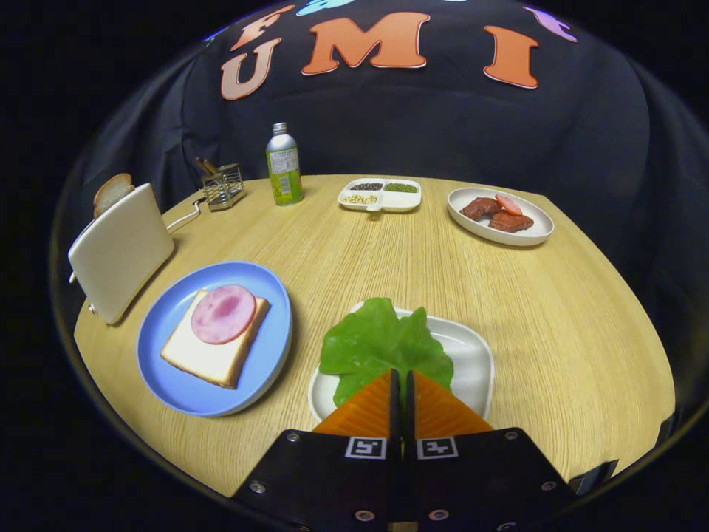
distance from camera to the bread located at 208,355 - 17.6 centimeters
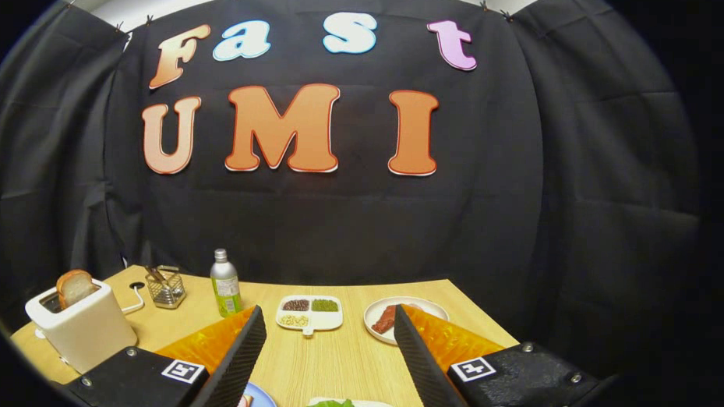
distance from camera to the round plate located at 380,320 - 55.0 centimeters
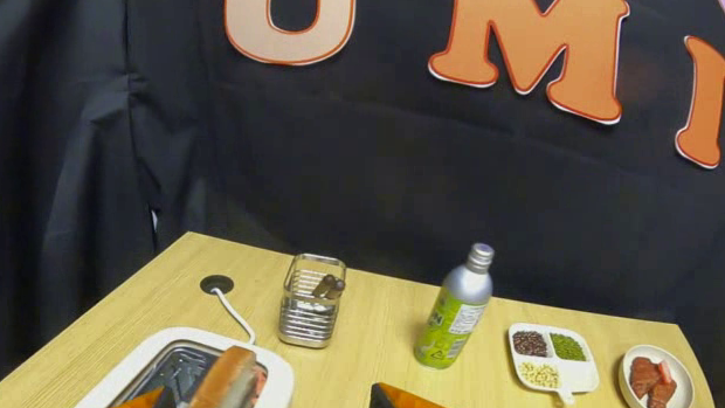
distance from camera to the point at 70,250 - 68.2 centimeters
